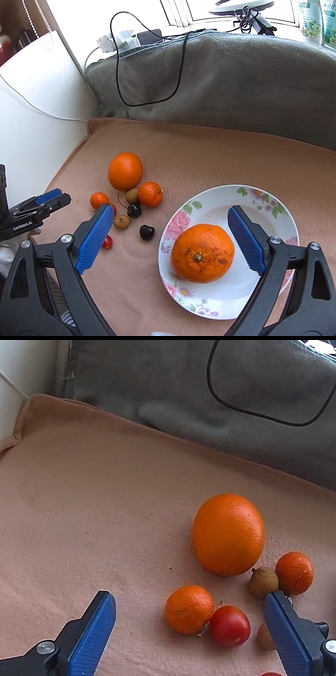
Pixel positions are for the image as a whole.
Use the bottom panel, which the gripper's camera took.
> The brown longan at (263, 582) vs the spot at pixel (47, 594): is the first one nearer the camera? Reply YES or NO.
NO
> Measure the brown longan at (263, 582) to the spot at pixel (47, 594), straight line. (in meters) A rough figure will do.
Approx. 0.18 meters
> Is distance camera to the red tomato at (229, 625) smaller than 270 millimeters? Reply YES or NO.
YES
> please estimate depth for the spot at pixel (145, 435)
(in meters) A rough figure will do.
Approx. 0.34 meters
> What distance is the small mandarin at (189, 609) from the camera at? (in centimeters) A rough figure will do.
Approx. 17 centimeters
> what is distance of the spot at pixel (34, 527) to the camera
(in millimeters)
Approx. 211 millimeters
